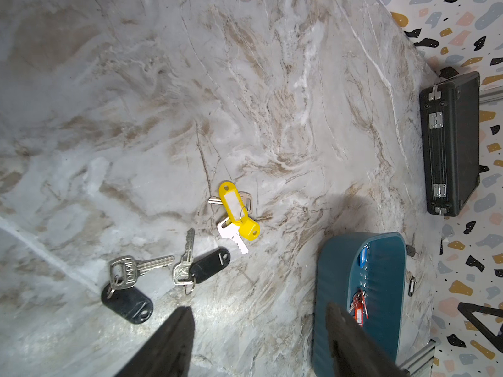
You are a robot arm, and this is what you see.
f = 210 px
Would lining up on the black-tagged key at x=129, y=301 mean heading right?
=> no
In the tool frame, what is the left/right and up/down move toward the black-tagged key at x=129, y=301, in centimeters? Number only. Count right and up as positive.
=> (-11.8, -7.6)
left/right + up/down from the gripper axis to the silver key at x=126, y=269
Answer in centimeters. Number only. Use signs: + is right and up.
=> (-11.8, -5.0)
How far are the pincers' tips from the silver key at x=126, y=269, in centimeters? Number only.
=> 15.1
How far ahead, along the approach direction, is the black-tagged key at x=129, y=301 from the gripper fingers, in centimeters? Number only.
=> 6.7
